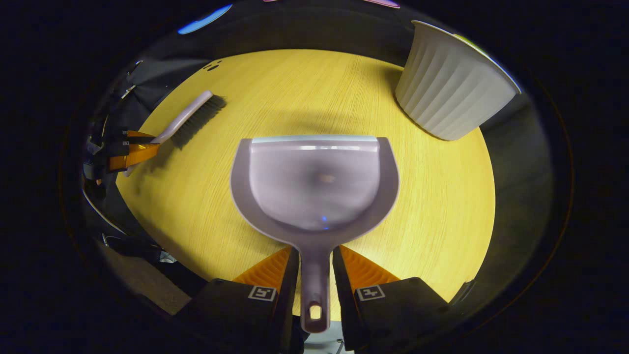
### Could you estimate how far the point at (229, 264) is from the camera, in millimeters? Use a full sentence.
From where the picture was taken, the point at (229, 264) is about 158 mm away.

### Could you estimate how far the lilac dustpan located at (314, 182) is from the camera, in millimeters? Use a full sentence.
From where the picture was taken, the lilac dustpan located at (314, 182) is about 181 mm away.

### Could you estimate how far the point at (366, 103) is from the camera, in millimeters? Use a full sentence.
From where the picture was taken, the point at (366, 103) is about 237 mm away.

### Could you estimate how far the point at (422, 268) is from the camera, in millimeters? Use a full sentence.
From where the picture was taken, the point at (422, 268) is about 145 mm away.

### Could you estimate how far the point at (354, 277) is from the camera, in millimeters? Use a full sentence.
From where the picture was taken, the point at (354, 277) is about 86 mm away.

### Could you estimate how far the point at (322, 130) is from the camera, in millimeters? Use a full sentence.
From where the picture was taken, the point at (322, 130) is about 215 mm away.

